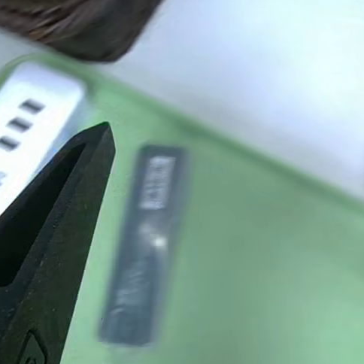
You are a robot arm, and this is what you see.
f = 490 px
How big is the grey case @ x=144, y=238 along its longest side in cm? Number only.
12.9
For the grey case @ x=144, y=238, is its width over 1.3 centimetres? (Y/N)
Y
how far away is the grey case @ x=144, y=238 from the camera in this shot
Use cm. Number only.
30.5
